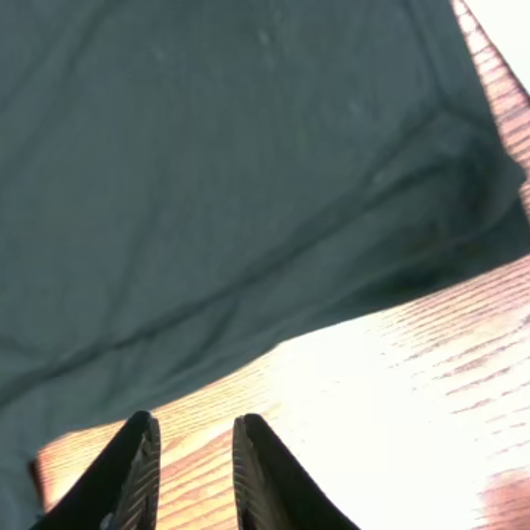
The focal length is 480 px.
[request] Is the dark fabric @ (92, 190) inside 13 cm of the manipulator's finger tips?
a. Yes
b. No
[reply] b. No
